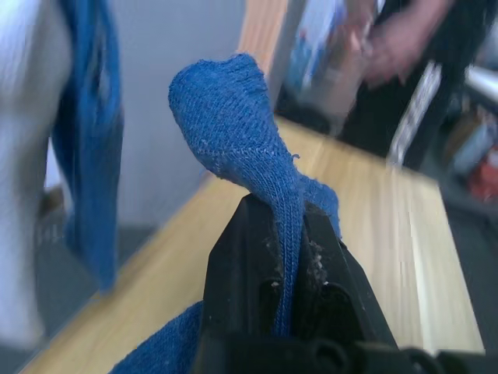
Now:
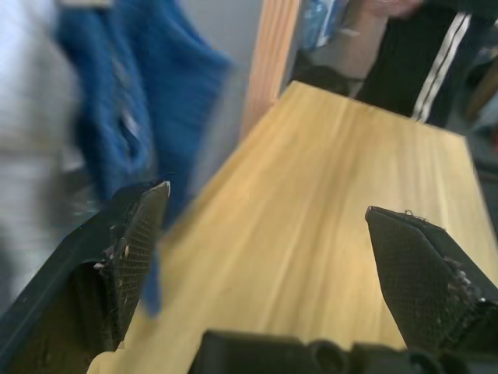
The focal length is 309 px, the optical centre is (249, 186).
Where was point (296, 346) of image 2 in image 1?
on the gripper
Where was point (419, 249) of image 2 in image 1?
on the gripper
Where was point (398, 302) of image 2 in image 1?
on the gripper
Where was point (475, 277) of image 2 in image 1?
on the gripper
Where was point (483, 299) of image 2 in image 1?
on the gripper
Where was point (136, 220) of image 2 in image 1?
on the gripper
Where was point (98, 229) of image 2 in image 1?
on the gripper
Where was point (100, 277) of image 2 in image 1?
on the gripper
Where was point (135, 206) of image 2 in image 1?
on the gripper
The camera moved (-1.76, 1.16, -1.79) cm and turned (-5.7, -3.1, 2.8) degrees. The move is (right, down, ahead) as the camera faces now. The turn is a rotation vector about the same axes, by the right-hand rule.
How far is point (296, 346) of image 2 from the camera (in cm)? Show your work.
Match in image 1: it moves with the camera, so can't triangulate
Estimated depth ≈ 5.4 cm
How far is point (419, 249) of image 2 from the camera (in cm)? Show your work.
Match in image 1: it moves with the camera, so can't triangulate
Estimated depth ≈ 7.6 cm
